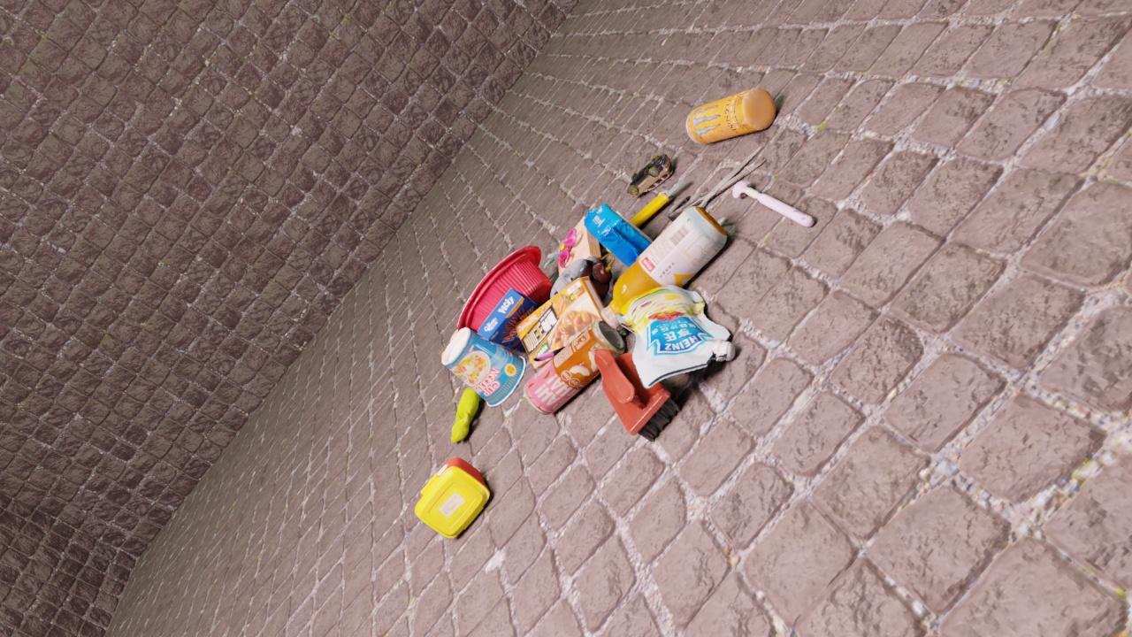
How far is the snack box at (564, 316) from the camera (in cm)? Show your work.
Edge pixels: (524, 347), (597, 292)
Real span ≈ 13.4 cm
Span in pixels = sqrt((597 - 524)^2 + (347 - 292)^2) = 91 px
Focal length ≈ 810 px
Distance from the camera = focal length * real span / span in pixels = 810 * 13.4 / 91 = 119.3 cm
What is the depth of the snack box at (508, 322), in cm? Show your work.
Edge pixels: (522, 293), (494, 343)
Real span ≈ 8.9 cm
Span in pixels = sqrt((522 - 494)^2 + (343 - 293)^2) = 57 px
Distance from the camera = focal length * real span / span in pixels = 810 * 8.9 / 57 = 126.5 cm
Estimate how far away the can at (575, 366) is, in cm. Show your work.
Edge pixels: (529, 402), (613, 328)
Real span ≈ 15.1 cm
Span in pixels = sqrt((613 - 529)^2 + (402 - 328)^2) = 112 px
Distance from the camera = focal length * real span / span in pixels = 810 * 15.1 / 112 = 109.2 cm
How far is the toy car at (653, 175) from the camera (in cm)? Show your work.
Edge pixels: (630, 195), (670, 158)
Real span ≈ 9.0 cm
Span in pixels = sqrt((670 - 630)^2 + (195 - 158)^2) = 54 px
Distance from the camera = focal length * real span / span in pixels = 810 * 9.0 / 54 = 135.0 cm
